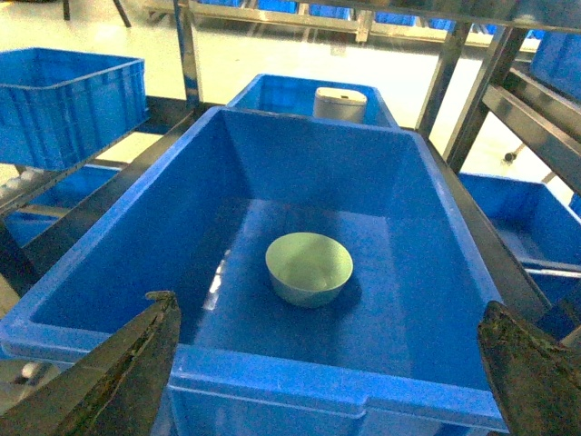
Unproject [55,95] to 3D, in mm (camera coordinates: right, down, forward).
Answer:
(-452, -242, 672)

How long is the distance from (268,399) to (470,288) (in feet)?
0.669

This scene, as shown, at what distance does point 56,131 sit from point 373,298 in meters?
0.660

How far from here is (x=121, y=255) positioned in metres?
0.332

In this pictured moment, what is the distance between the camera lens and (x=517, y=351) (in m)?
0.083

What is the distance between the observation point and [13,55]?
0.921 metres

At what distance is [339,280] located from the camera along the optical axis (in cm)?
50.8

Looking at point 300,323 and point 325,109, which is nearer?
point 300,323

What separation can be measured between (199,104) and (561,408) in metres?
1.073

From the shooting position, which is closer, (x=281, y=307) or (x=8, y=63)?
(x=281, y=307)

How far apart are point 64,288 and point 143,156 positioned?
519mm

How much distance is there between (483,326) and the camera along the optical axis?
0.324 ft

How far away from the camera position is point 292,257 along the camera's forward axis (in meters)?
0.549

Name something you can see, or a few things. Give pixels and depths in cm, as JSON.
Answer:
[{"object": "bowl", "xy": [309, 267], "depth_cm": 55.0}]

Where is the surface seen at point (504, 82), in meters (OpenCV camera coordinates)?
(0.486, -0.339, 0.857)

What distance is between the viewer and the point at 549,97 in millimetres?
710

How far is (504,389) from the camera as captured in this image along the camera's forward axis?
0.290 feet

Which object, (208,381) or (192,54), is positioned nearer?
(208,381)
